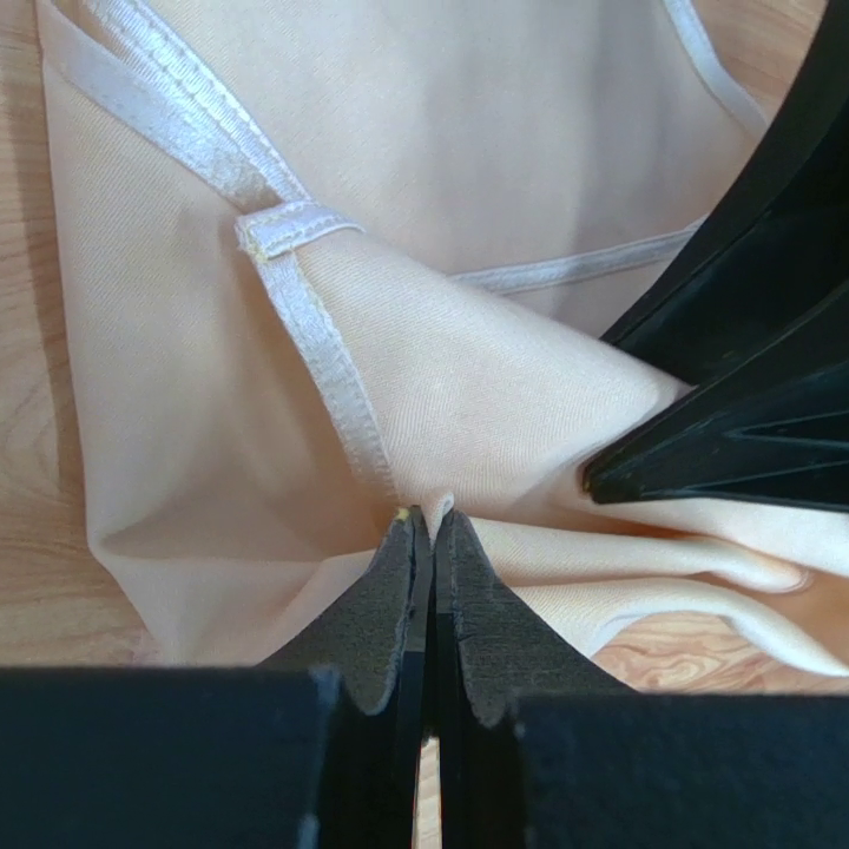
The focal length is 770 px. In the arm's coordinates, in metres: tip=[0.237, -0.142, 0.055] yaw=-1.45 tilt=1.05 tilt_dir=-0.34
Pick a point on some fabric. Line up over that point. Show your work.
Fabric: at (387, 186)
Where the gripper would land: (337, 513)
Gap right in the picture ≈ 0.018 m
Gap up in the picture ≈ 0.082 m
Picture right, in the arm's axes = (cos(yaw), sin(yaw)) = (cos(-1.45), sin(-1.45)) = (0.121, -0.993)
Picture up, in the arm's axes = (-sin(yaw), cos(yaw)) = (0.993, 0.121)
Move = gap right × picture right + gap up × picture up = 0.018 × (0.121, -0.993) + 0.082 × (0.993, 0.121) = (0.084, -0.008) m
New position = tip + move = (0.237, -0.142) + (0.084, -0.008) = (0.321, -0.150) m
Length of the move = √(0.084² + (-0.008)²) = 0.084 m
Already lined up (within 0.02 m)? 0.084 ≥ 0.02, so no
